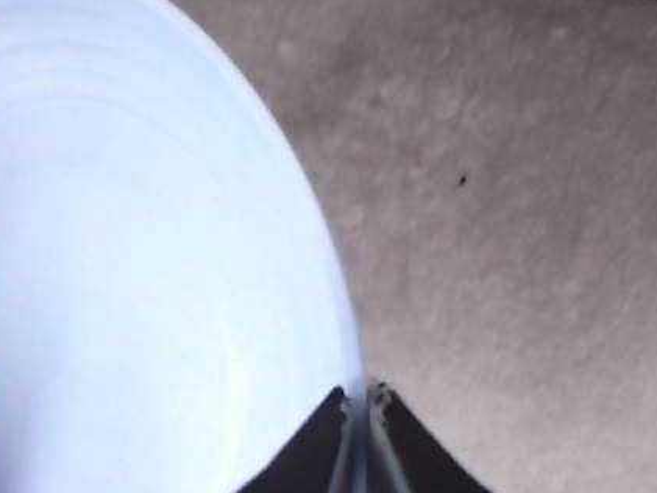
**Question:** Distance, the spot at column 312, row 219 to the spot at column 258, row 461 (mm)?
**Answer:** Somewhere around 63 millimetres.

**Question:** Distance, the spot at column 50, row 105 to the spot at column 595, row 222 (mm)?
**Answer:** Somewhere around 221 millimetres.

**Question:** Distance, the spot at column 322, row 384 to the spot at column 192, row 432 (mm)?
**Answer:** Somewhere around 43 millimetres.

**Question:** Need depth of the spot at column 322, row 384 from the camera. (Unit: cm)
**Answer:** Somewhere near 16.3 centimetres.

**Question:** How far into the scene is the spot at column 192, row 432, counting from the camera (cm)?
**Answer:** Looks like 18.3 centimetres.

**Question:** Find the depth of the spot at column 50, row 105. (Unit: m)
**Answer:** I'd say 0.189 metres.

